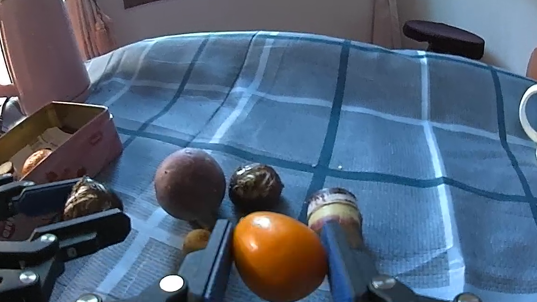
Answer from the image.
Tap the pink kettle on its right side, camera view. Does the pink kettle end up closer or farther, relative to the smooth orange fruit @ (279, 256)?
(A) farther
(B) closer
(A) farther

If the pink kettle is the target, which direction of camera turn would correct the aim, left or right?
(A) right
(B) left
(B) left

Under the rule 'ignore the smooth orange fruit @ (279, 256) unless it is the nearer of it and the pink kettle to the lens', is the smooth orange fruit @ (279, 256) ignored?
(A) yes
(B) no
(B) no

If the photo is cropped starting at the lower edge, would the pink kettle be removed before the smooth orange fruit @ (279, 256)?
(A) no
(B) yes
(A) no

